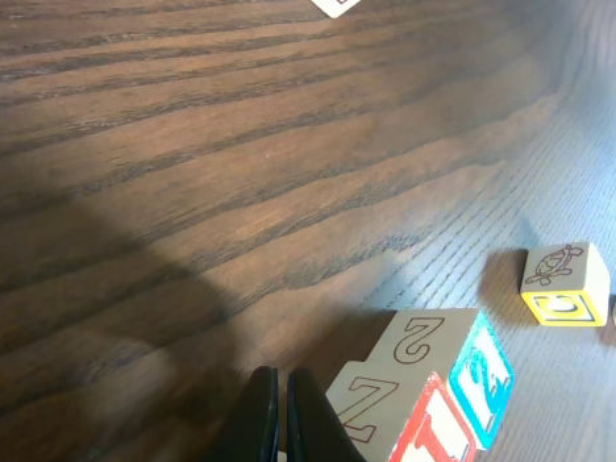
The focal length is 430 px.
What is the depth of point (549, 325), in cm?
22.3
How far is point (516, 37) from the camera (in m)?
0.269
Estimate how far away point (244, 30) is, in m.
0.127
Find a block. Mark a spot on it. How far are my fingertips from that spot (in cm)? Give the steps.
Where the fingertips would meet: pixel (275, 388), depth ≈ 9.5 cm
Block: pixel (564, 290), depth ≈ 19.8 cm
Forward = object depth - fingertip depth = 19.8 - 9.5 = 10.3 cm
Right of the fingertips ≈ 13.4 cm
Down from the fingertips ≈ -0.9 cm
Straight-line distance = √(forward² + right² + down²) = √(10.3² + 13.4² + (-0.9)²) = 16.9 cm
